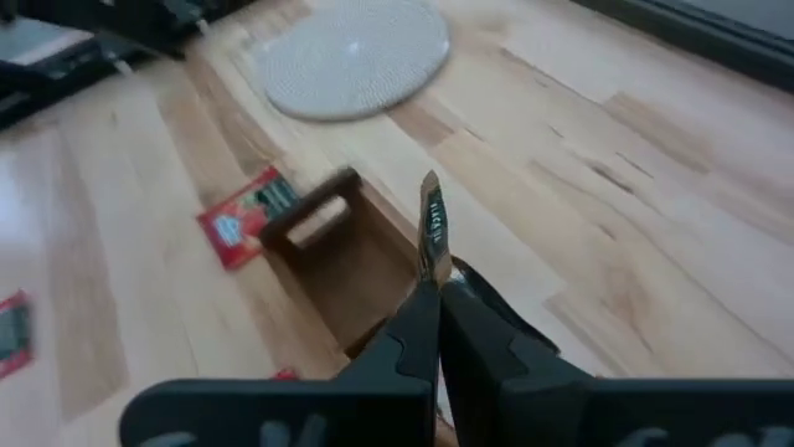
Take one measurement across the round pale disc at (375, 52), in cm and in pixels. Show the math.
Actual size ≈ 19.1 cm
Edges: (263, 88), (447, 30)
Size in pixels = √((447 − 263)² + (88 − 30)²) = 193 px
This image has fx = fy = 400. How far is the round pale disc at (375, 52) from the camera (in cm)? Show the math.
Depth = focal length × actual size ÷ size in pixels = 400 × 19.1 ÷ 193 = 39.6 cm
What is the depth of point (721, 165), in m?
0.269
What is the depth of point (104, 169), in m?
0.390
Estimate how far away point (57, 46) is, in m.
0.557
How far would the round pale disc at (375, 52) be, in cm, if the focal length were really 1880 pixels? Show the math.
Depth = focal length × actual size ÷ size in pixels = 1880 × 19.1 ÷ 193 = 186.1 cm
